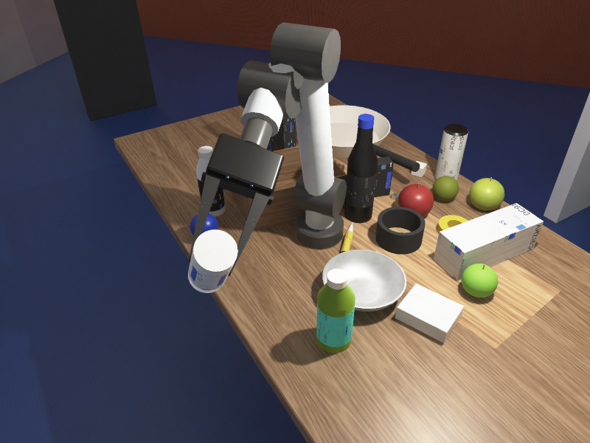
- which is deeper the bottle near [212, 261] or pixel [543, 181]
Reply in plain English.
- Pixel [543, 181] is deeper.
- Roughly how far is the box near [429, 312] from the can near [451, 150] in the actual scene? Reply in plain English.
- Somewhere around 44cm.
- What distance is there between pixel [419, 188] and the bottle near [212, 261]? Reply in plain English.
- I get 60cm.
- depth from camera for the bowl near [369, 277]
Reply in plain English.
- 91cm.
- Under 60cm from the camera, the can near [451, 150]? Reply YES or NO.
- NO.
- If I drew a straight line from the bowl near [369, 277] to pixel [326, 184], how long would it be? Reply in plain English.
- Looks like 19cm.
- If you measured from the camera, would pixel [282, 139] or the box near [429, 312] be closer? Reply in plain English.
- It's the box near [429, 312].
